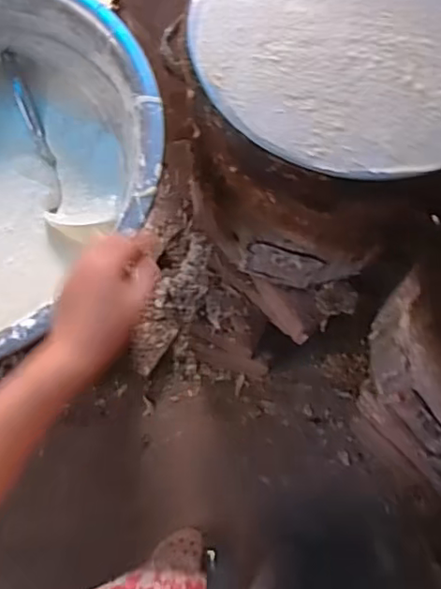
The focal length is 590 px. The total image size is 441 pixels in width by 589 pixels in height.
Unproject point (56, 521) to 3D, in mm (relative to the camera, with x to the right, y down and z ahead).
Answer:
(-346, 470, 1382)

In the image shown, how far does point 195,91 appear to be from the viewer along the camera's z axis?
2.030 ft

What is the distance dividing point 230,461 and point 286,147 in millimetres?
954

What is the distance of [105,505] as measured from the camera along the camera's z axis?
139.5 centimetres

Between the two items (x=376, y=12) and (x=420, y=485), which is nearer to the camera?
(x=376, y=12)

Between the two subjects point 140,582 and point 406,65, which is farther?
point 140,582

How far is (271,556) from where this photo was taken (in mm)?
1341

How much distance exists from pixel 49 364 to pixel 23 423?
42 mm

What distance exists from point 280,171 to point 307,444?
0.90m

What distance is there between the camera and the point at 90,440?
1.40 meters

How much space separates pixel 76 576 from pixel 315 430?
58.8 cm

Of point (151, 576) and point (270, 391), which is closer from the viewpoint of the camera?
point (151, 576)

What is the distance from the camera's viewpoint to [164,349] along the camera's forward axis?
1.38 m

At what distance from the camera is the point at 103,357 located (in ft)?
1.61

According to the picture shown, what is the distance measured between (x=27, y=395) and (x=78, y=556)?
1.06 m

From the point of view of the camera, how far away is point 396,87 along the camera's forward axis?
1.970 feet

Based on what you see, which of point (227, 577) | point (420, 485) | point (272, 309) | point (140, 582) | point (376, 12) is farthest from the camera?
point (420, 485)

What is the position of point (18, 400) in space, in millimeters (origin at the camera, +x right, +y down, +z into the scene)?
(-141, 70, 442)

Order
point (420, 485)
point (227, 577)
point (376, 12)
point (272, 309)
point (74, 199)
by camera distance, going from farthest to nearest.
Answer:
point (420, 485) → point (272, 309) → point (74, 199) → point (376, 12) → point (227, 577)

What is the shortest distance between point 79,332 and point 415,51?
466 mm

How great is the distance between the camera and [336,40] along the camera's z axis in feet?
2.03

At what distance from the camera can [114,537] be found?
138.6 cm

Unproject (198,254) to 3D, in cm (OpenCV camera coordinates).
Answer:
(-4.2, -8.3, 115.1)
